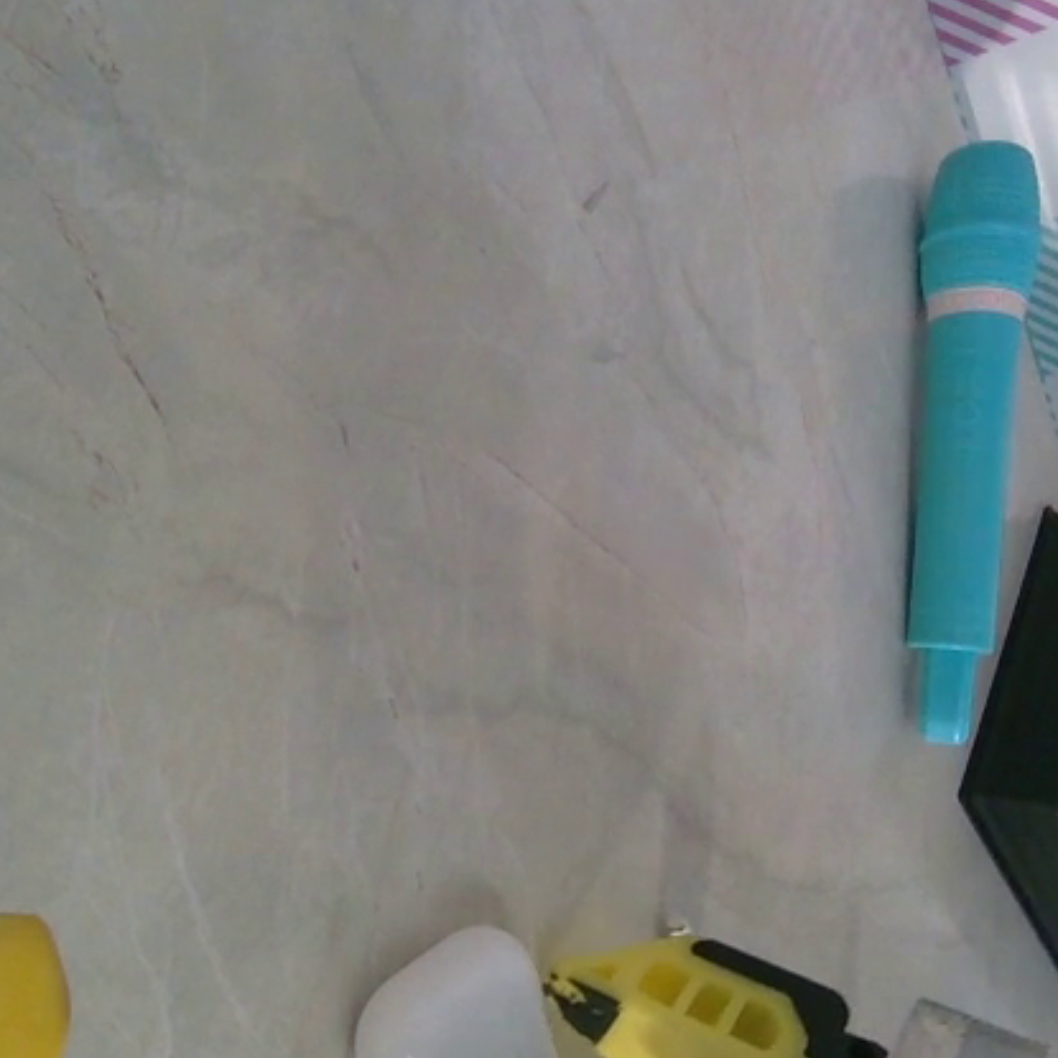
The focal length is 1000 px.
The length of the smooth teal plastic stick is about 23.6 cm.
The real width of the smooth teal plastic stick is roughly 3.7 cm.
